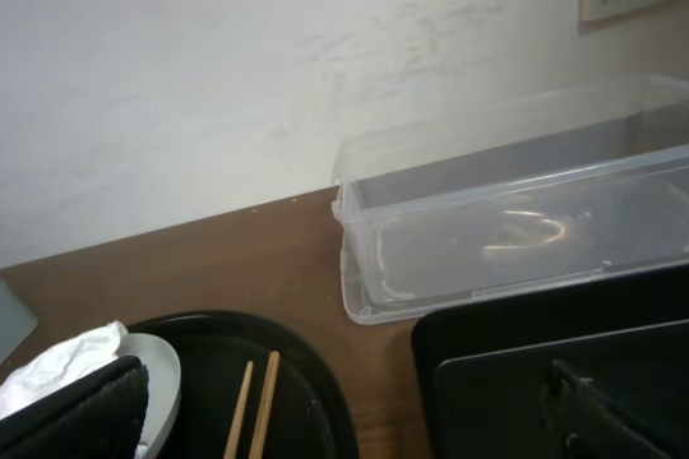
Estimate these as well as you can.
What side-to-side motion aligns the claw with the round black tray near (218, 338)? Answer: left: 0.113 m
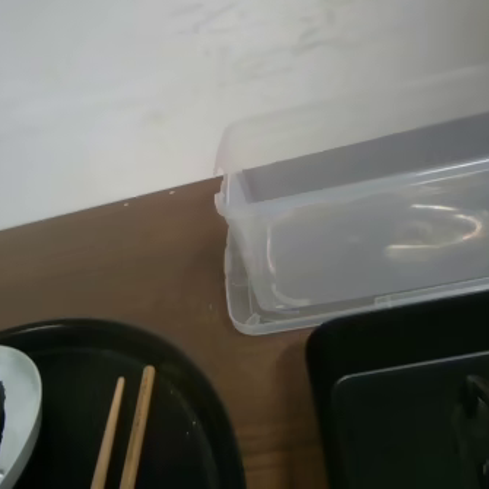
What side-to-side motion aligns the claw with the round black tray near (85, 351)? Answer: left: 0.113 m
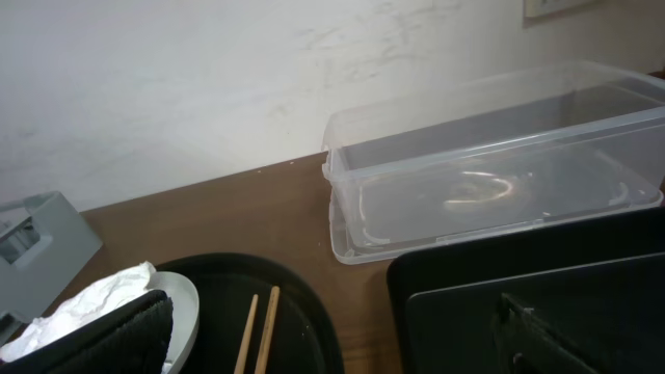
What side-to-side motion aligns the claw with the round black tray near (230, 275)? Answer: left: 0.114 m
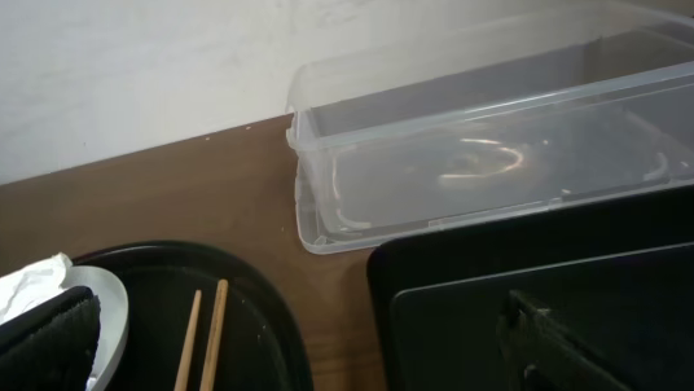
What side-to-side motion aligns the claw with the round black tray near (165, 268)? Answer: left: 0.120 m
